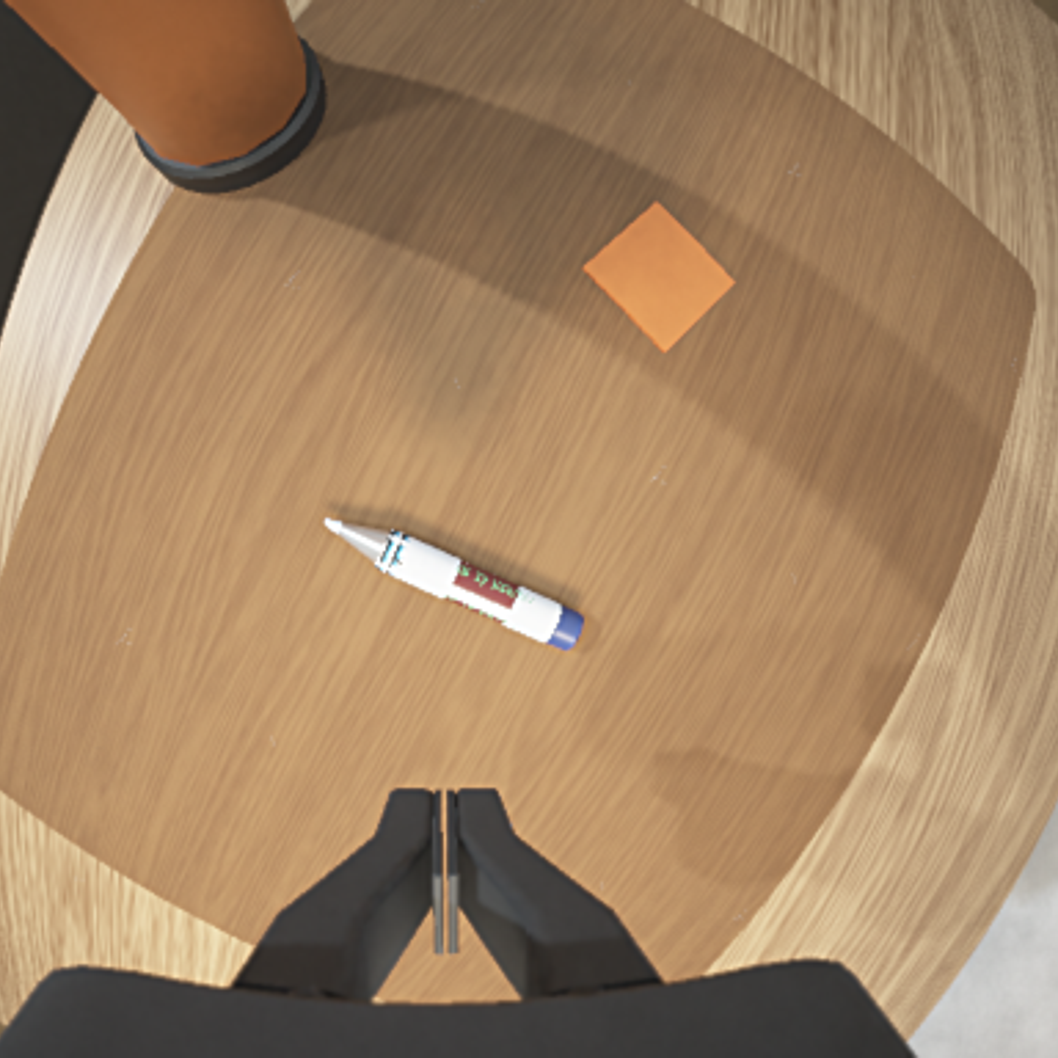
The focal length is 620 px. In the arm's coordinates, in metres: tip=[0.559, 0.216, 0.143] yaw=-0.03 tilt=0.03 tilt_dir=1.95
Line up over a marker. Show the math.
Marker: at (464, 585)
Where the gripper would land: (446, 663)
Gap right in the image ≈ 0.007 m
Gap up in the image ≈ 0.036 m
Image right, in the arm's axes = (cos(yaw), sin(yaw)) = (cos(-0.03), sin(-0.03)) = (1.000, -0.030)
Image up, in the arm's axes = (-sin(yaw), cos(yaw)) = (0.030, 1.000)
Move = gap right · image right + gap up · image up = 0.007 · (1.000, -0.030) + 0.036 · (0.030, 1.000) = (0.008, 0.036) m
Target = tip + move = (0.559, 0.216) + (0.008, 0.036) = (0.567, 0.252) m
Length of the move = √(0.008² + 0.036²) = 0.037 m
Lined up before moving (within 0.02 m)? 0.037 ≥ 0.02, so no
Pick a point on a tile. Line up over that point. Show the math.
Tile: at (659, 276)
Where the gripper would land: (446, 663)
Gap right in the image ≈ 0.091 m
Gap up in the image ≈ 0.165 m
Image right, in the arm's axes = (cos(yaw), sin(yaw)) = (cos(-0.03), sin(-0.03)) = (1.000, -0.030)
Image up, in the arm's axes = (-sin(yaw), cos(yaw)) = (0.030, 1.000)
Move = gap right · image right + gap up · image up = 0.091 · (1.000, -0.030) + 0.165 · (0.030, 1.000) = (0.096, 0.162) m
Target = tip + move = (0.559, 0.216) + (0.096, 0.162) = (0.655, 0.378) m
Length of the move = √(0.096² + 0.162²) = 0.188 m
Lined up before moving (within 0.02 m)? 0.188 ≥ 0.02, so no
